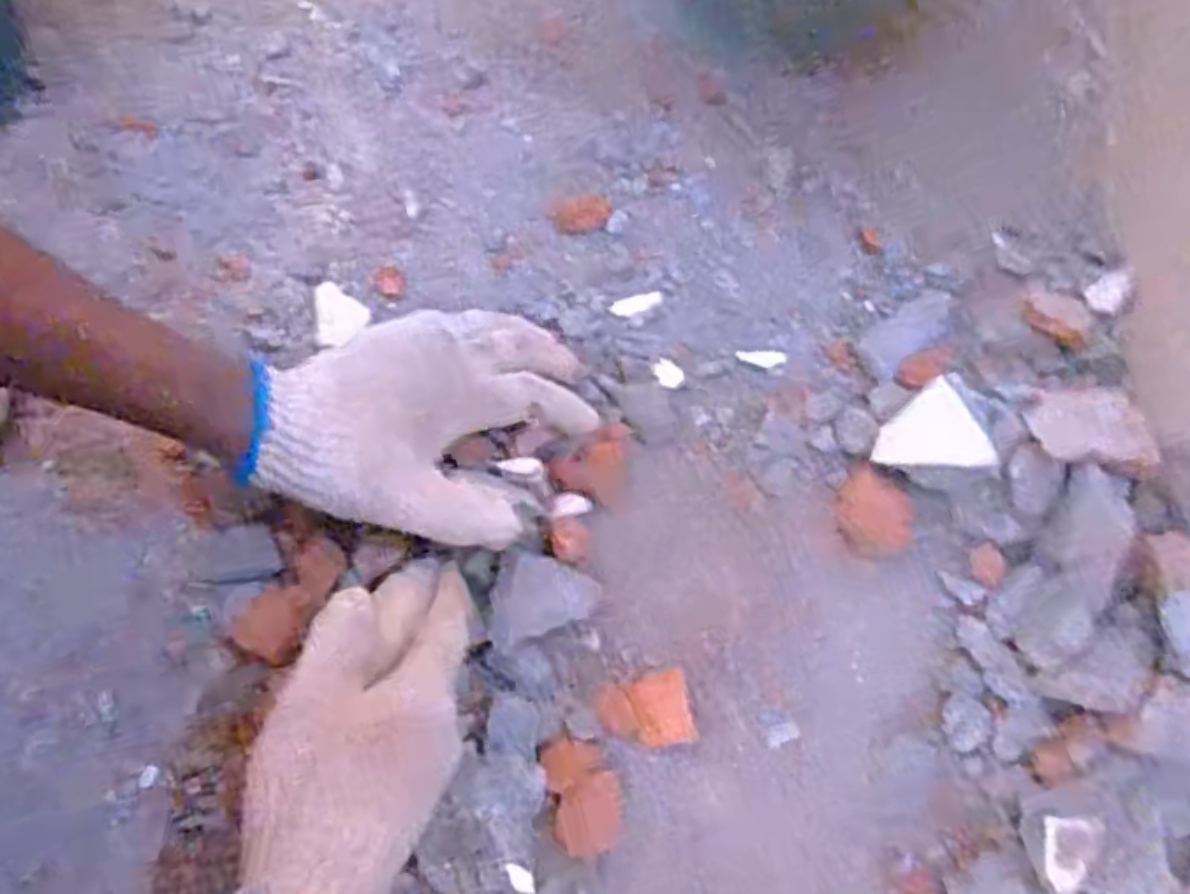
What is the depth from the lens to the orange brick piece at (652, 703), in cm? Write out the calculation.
Edge pixels: (601, 721), (691, 702)
Real size across the line of sight ≈ 5.2 cm
Size in pixels = √((691 - 601)² + (721 - 702)²) = 92 px
Focal length ≈ 980 px
Depth = focal length · real size / size in pixels = 980 · 5.2 / 92 = 55.4 cm
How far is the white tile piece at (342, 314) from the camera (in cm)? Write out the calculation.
Edge pixels: (332, 281), (332, 347)
Real size across the line of sight ≈ 3.9 cm
Size in pixels = 347 - 281 = 66 px
Depth = focal length · real size / size in pixels = 980 · 3.9 / 66 = 57.9 cm
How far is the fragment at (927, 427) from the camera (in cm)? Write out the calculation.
Edge pixels: (869, 457), (999, 457)
Real size across the line of sight ≈ 7.2 cm
Size in pixels = 999 - 869 = 130 px
Depth = focal length · real size / size in pixels = 980 · 7.2 / 130 = 54.3 cm
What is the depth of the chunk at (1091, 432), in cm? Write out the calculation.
Edge pixels: (1023, 414), (1157, 443)
Real size across the line of sight ≈ 7.5 cm
Size in pixels = √((1157 - 1023)² + (443 - 414)²) = 137 px
Depth = focal length · real size / size in pixels = 980 · 7.5 / 137 = 53.6 cm
